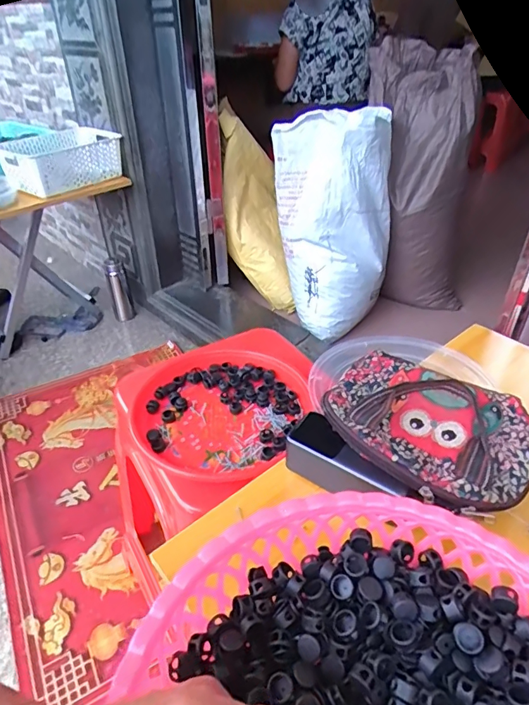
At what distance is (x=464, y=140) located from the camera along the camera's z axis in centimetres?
135.1

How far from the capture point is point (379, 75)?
1391mm

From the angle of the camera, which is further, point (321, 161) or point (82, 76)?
point (82, 76)

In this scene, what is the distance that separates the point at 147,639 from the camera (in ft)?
0.919

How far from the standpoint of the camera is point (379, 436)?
0.456 meters

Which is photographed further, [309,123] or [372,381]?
[309,123]

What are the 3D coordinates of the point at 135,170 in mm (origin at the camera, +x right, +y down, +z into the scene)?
(-412, -579, 1466)

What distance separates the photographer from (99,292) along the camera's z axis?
1.829m

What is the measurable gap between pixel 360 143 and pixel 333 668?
1.240m

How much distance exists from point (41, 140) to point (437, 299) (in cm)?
140.3

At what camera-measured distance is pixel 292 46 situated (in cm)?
174.8

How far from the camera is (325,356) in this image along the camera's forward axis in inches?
25.28

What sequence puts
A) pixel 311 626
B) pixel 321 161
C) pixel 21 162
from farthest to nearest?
pixel 321 161
pixel 21 162
pixel 311 626

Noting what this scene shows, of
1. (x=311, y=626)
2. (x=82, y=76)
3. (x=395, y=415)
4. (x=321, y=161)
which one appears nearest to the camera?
(x=311, y=626)

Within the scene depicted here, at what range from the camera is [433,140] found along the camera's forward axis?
140.8cm

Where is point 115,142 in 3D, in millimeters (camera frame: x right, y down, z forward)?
(-446, -630, 1380)

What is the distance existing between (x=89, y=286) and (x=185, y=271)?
0.500 metres

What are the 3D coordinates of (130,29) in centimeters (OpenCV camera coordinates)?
(-43.5, -105.0, 149.8)

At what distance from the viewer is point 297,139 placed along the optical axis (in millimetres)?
1436

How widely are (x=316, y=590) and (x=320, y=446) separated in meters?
0.162

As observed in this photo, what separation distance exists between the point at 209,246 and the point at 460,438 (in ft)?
4.244

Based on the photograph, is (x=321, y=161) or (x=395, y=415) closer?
(x=395, y=415)

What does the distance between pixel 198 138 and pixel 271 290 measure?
0.562 m
